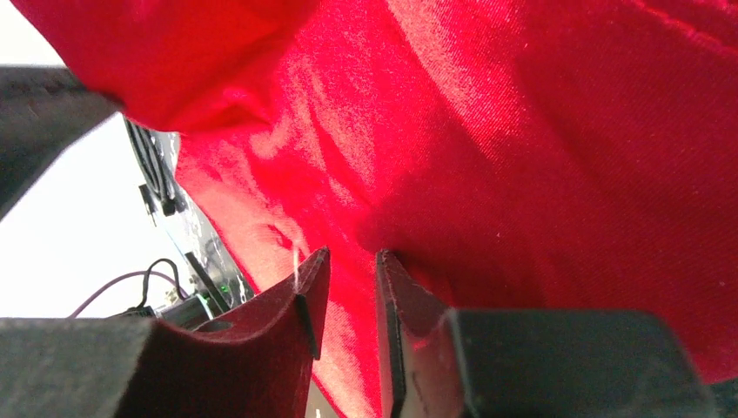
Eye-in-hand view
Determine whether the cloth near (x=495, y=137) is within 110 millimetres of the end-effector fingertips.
yes
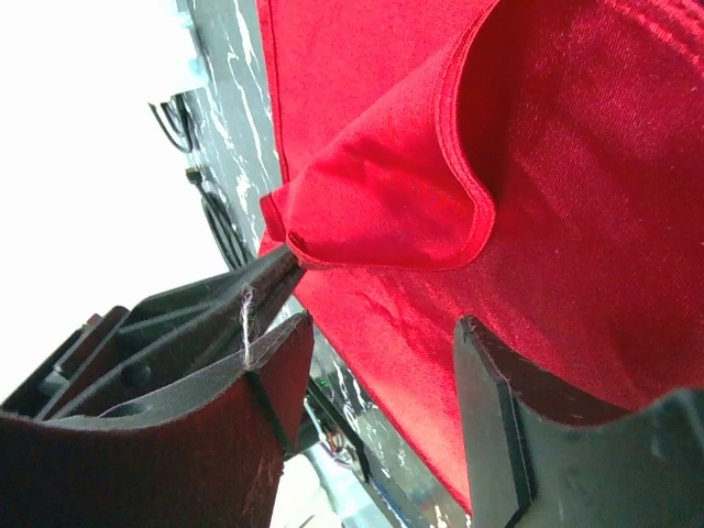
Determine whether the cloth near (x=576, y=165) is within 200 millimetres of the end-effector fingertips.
yes
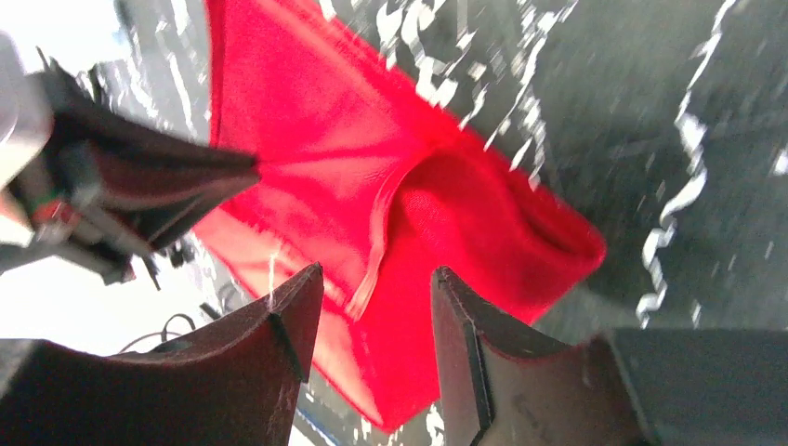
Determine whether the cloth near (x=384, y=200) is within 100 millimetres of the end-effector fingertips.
yes
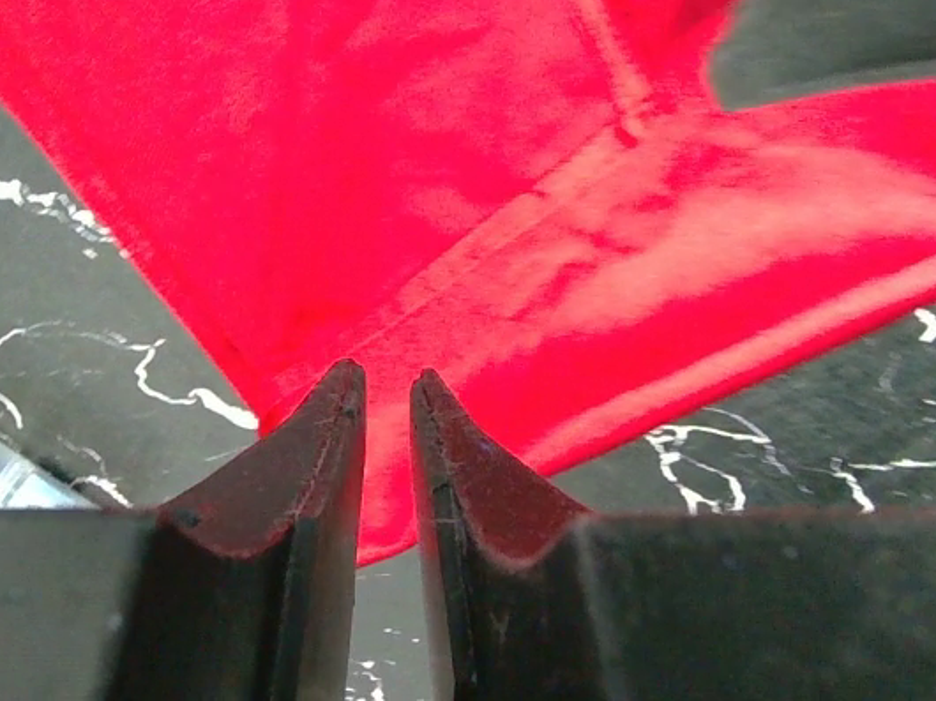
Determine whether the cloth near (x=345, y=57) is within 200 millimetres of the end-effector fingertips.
yes
